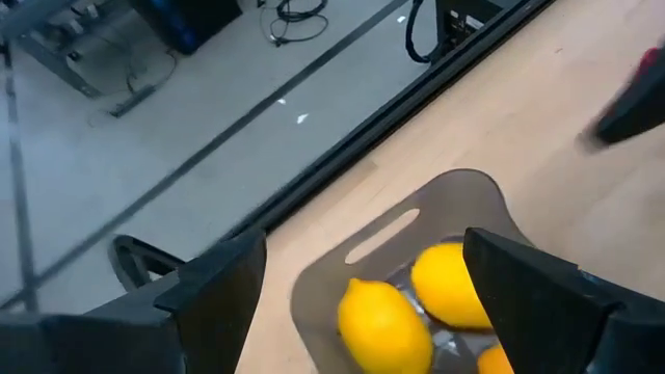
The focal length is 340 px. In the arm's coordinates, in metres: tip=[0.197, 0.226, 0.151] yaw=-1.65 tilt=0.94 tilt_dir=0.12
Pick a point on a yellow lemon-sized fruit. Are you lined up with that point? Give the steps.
Yellow lemon-sized fruit: pixel (384, 332)
Where the gripper would land, going straight down: (401, 317)
Offset right in the image ≈ -0.011 m
Offset up in the image ≈ -0.008 m
Image right, in the arm's axes = (cos(yaw), sin(yaw)) = (cos(-1.65), sin(-1.65)) = (-0.079, -0.997)
Image up, in the arm's axes = (-sin(yaw), cos(yaw)) = (0.997, -0.079)
Move = offset right × image right + offset up × image up = -0.011 × (-0.079, -0.997) + (-0.008) × (0.997, -0.079) = (-0.007, 0.012) m
Goal = tip + move = (0.197, 0.226) + (-0.007, 0.012) = (0.190, 0.238) m
Length of the move = √((-0.007)² + 0.012²) = 0.014 m
Lined up (within 0.02 m)? 0.014 < 0.02, so yes
